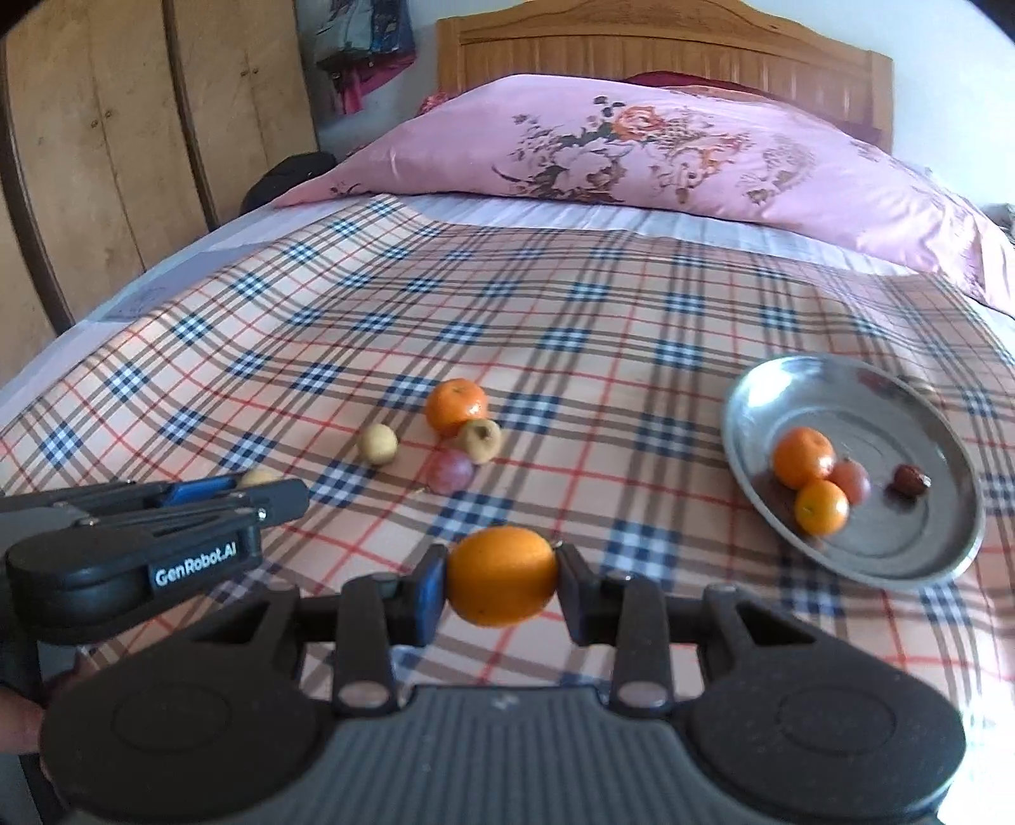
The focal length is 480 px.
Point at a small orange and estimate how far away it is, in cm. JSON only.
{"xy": [502, 574], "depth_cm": 12.0}
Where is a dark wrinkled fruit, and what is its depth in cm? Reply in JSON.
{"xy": [911, 482], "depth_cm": 23.4}
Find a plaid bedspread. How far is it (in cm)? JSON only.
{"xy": [608, 348], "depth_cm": 38.4}
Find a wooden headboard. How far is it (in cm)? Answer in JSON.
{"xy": [526, 38], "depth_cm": 144.2}
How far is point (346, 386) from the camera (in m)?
0.387
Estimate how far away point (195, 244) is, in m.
0.949
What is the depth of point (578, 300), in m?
0.459
